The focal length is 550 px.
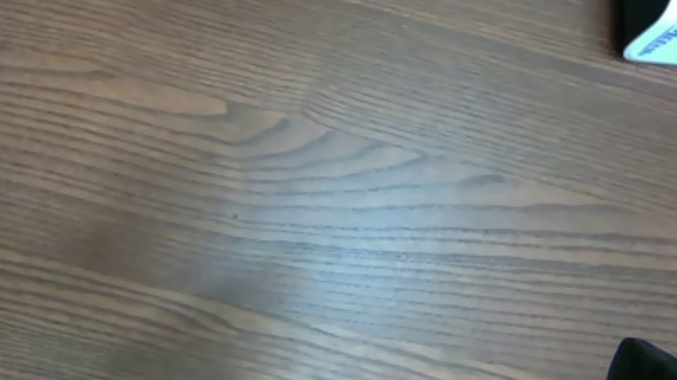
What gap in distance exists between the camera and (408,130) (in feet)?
1.200

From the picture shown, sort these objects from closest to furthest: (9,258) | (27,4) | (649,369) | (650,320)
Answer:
(649,369)
(9,258)
(27,4)
(650,320)

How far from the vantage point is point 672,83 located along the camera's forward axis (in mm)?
408

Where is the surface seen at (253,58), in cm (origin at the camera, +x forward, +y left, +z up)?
(35.3, 5.6, 8.7)

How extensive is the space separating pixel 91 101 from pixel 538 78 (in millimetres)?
297

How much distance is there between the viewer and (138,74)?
0.337 m

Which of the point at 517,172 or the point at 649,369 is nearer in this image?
the point at 649,369

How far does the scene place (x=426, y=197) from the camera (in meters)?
0.362

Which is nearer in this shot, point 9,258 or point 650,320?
point 9,258

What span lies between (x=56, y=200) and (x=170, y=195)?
0.228 feet

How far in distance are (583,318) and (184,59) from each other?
307 millimetres

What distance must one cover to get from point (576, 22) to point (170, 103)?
0.941 ft

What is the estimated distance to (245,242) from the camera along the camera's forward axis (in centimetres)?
33.5

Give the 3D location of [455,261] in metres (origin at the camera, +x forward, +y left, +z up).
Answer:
(0.359, -0.073, -0.045)

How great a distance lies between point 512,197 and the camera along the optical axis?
1.223 ft

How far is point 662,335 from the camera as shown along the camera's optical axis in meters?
0.379

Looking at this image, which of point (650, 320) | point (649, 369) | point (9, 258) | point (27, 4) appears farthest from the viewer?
point (650, 320)

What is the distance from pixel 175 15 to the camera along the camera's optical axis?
347mm

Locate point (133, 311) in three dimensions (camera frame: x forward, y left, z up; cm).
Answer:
(31.7, 12.3, -7.3)

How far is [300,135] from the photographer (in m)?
0.352

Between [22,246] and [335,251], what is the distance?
0.190 metres

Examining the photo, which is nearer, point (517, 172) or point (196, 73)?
point (196, 73)

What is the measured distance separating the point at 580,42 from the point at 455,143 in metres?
0.120
